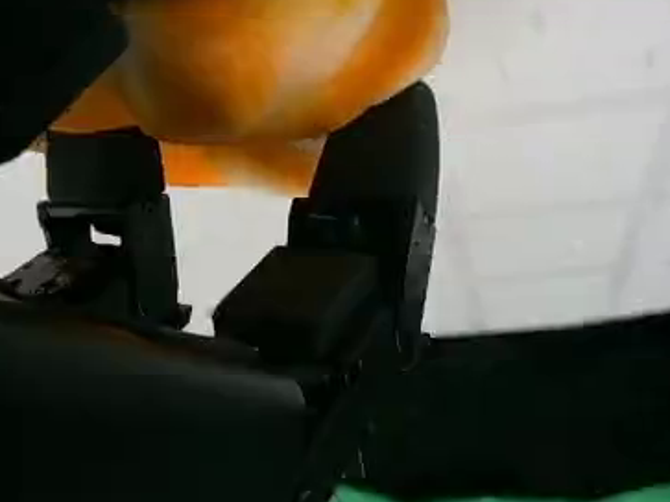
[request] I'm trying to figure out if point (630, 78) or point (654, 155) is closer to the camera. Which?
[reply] Point (630, 78).
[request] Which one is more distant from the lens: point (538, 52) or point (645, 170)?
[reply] Point (645, 170).
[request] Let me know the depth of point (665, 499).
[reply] 75.8 cm.
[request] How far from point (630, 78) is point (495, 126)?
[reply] 4.7 cm.
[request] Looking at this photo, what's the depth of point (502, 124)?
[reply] 25.5 cm.
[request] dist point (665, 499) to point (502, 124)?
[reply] 64.8 cm.
